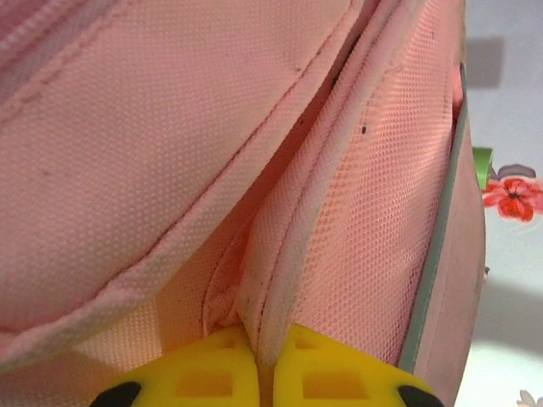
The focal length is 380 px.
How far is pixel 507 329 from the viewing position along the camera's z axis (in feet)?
1.983

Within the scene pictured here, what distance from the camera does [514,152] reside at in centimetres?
58.8

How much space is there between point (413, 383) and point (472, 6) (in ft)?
2.328

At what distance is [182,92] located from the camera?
0.066 meters

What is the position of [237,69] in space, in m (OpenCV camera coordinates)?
(-0.006, -0.026, 0.072)

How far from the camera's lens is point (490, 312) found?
0.616 m

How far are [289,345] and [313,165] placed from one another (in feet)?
0.126

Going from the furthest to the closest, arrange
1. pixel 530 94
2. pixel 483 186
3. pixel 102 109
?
pixel 530 94, pixel 483 186, pixel 102 109

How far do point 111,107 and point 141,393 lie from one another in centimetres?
4.6

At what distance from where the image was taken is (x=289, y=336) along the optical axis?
0.082 metres

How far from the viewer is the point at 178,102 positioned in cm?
6.5

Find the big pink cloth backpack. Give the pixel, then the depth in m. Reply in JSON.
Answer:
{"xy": [127, 145], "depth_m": 0.061}

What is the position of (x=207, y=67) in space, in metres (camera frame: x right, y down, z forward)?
(-0.012, -0.025, 0.069)

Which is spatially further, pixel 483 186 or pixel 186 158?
pixel 483 186

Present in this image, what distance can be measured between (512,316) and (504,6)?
0.481m

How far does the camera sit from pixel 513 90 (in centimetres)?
58.3

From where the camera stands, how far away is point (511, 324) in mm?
601

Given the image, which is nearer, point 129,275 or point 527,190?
point 129,275
